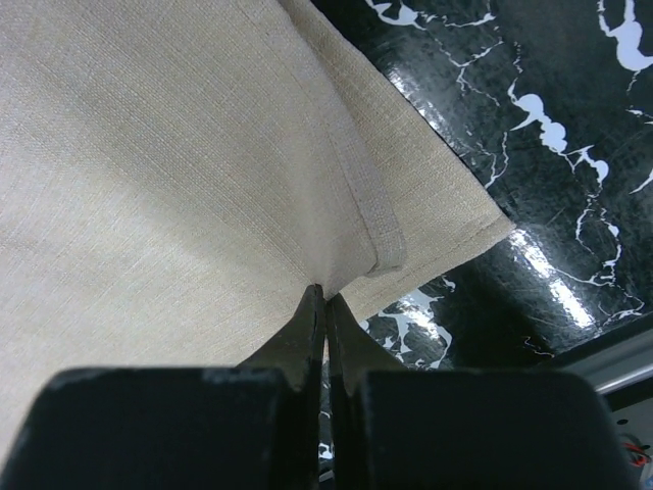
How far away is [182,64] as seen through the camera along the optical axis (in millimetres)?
138

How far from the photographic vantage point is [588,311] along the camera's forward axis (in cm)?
20.1

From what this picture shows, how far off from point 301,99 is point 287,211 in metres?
0.048

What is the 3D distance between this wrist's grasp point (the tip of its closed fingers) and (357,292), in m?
0.048

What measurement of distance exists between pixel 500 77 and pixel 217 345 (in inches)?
7.39

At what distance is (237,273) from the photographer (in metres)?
0.193

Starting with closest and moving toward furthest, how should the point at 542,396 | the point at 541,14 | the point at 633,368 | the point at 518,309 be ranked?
the point at 542,396 < the point at 541,14 < the point at 518,309 < the point at 633,368

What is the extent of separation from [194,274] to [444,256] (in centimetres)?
11.9

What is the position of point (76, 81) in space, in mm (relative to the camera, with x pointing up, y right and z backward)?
(60, -92, -142)

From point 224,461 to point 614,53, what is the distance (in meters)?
0.166

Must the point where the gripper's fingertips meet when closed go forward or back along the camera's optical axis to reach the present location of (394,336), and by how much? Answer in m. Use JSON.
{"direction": "forward", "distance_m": 0.064}

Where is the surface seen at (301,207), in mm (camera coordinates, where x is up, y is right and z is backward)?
(17, -12, -169)

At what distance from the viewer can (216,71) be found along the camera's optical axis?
5.49 inches

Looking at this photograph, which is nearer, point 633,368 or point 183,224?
point 183,224

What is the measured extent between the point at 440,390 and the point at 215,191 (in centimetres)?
15.0

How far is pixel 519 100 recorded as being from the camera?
0.141 m

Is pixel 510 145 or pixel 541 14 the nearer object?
pixel 541 14

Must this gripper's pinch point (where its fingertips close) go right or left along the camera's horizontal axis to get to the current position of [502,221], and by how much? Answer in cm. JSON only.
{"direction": "right", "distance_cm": 7.5}

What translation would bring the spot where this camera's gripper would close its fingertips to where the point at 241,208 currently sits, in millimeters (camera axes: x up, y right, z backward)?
(37, -36, -22)

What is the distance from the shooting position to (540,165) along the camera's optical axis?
0.510ft

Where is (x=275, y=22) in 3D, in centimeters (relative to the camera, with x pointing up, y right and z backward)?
(7.3, -1.8, -12.8)

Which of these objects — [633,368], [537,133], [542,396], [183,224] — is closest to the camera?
[542,396]

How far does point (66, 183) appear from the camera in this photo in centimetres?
16.6

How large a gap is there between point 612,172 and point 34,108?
22.4 cm

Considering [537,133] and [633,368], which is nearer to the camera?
[537,133]

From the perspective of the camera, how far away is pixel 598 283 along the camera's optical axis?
19.0cm

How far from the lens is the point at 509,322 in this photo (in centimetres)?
20.6
